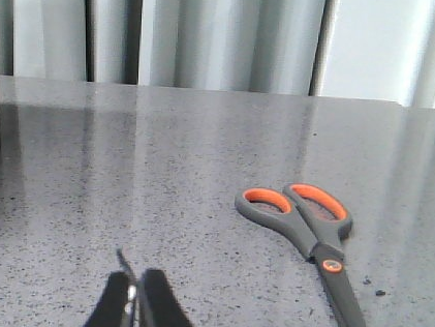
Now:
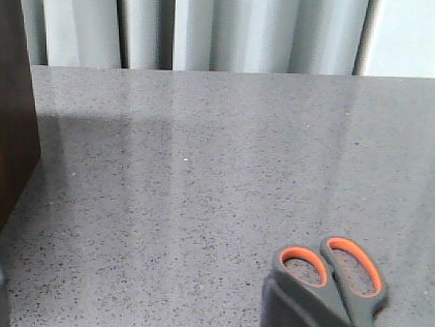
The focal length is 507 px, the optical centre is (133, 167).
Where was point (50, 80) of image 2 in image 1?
[15, 84]
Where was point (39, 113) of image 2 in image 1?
[2, 102]
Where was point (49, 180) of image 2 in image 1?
[6, 144]
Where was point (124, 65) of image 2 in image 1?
[90, 79]
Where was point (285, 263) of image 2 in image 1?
[248, 200]
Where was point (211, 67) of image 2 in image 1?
[175, 85]
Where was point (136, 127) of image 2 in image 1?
[99, 116]
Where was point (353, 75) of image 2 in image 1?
[309, 95]
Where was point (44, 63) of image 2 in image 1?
[11, 74]
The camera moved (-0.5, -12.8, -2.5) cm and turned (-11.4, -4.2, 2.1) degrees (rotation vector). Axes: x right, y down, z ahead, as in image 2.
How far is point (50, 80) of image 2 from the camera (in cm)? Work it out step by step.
Same point in image 1: (15, 84)
Lens distortion: small
Corrected for the turn = (15, 84) rotated by (11.4, 4.2, -2.1) degrees = (44, -18)
Shift in y = -18 − 80 = -98 px
Pixels from centre = -18 − 167 = -185 px
Depth = (focal length × move down − pixels from centre × move ahead) / shift = (507 × (-12.8) − (-185) × (-2.5)) / (-98) = (-6489.6 − 462.5) / (-98) = -6952.1 / (-98) = 70.9 cm
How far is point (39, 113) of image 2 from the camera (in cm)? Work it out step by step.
Same point in image 1: (2, 102)
Lens distortion: small
Corrected for the turn = (2, 102) rotated by (11.4, 4.2, -2.1) degrees = (32, 2)
Shift in y = 2 − 113 = -111 px
Pixels from centre = 2 − 167 = -165 px
Depth = (focal length × move down − pixels from centre × move ahead) / shift = (507 × (-12.8) − (-165) × (-2.5)) / (-111) = (-6489.6 − 412.5) / (-111) = -6902.1 / (-111) = 62.2 cm
